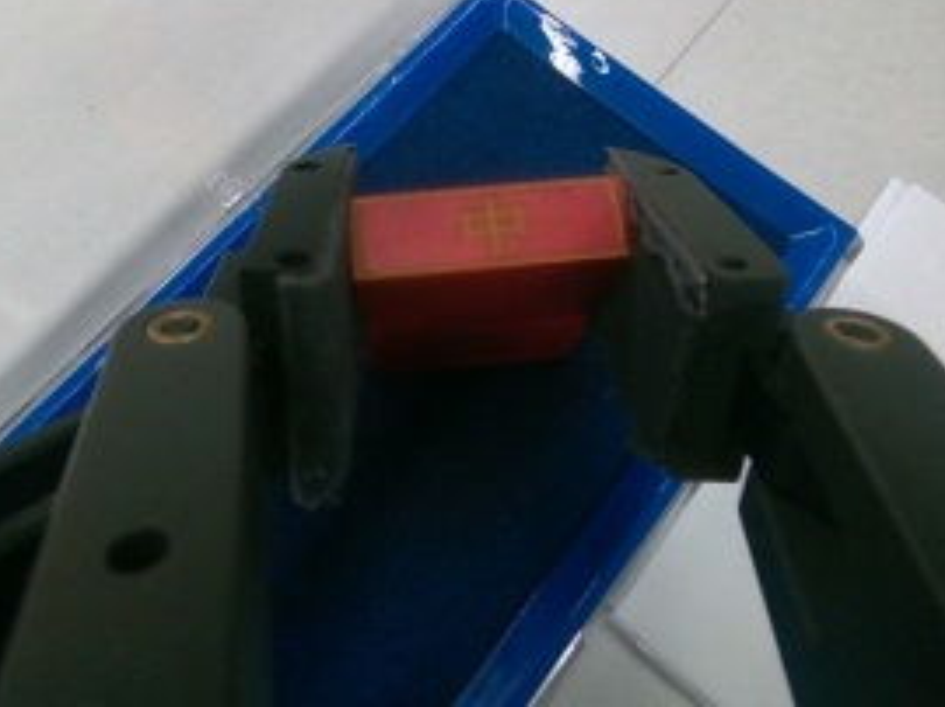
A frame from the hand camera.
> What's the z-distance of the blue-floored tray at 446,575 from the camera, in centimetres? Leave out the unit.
11.2
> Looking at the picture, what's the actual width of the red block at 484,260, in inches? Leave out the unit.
1.3
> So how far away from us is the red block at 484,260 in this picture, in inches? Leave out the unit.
3.7
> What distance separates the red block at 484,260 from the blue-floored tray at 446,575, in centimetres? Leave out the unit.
4.9
